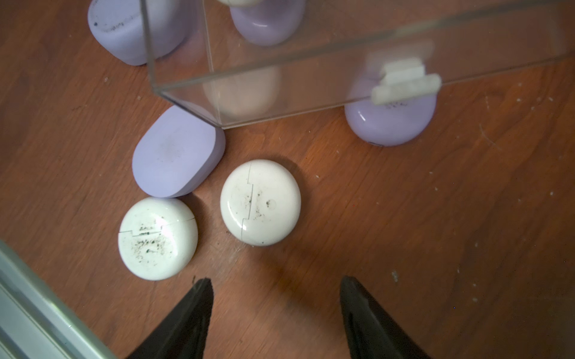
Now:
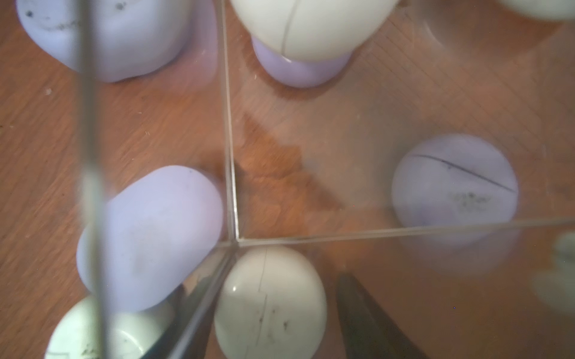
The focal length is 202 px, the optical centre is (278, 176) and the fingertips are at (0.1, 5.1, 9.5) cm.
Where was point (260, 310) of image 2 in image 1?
[249, 195]
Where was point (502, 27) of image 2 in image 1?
out of view
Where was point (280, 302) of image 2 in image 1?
[263, 188]
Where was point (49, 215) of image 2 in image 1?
[112, 160]
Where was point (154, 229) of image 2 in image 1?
[173, 143]
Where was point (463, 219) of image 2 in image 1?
[394, 117]
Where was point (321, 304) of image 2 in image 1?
[295, 193]
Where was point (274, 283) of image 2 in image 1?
[258, 177]
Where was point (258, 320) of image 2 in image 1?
[248, 201]
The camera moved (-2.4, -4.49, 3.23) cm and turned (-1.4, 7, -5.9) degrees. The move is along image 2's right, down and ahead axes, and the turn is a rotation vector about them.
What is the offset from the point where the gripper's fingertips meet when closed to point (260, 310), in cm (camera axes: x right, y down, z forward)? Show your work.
Same point in image 1: (249, 195)
Lens distortion: small
With the camera's turn undone = (249, 195) rotated by (1.4, -7, 5.9) degrees = (222, 186)
Shift in y = 186 − 310 = -124 px
Pixels from centre = 186 − 176 = 10 px
Depth = (focal length × move down − pixels from centre × move ahead) / shift = (202 × (-4.49) − 10 × 3.23) / (-124) = (-906.98 − 32.3) / (-124) = -939.28 / (-124) = 7.6 cm
Right of the camera ≈ -0.7 cm
Down from the camera ≈ 4.7 cm
From the fingertips = (right, down, depth) − fingertips = (-0.7, 4.7, 7.6) − (0.1, 5.1, 9.5) = (-0.8, -0.4, -1.9) cm
Between the fingers? maybe
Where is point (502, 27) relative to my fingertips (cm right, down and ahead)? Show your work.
Same point in image 1: out of view, so can't triangulate
Depth ≈ 10.9 cm
Right of the camera ≈ 12.2 cm
Down from the camera ≈ -7.5 cm
From the fingertips = (right, down, depth) − fingertips = (12.2, -7.5, 10.9) − (0.1, 5.1, 9.5) = (12.1, -12.6, 1.4) cm
Between the fingers? no
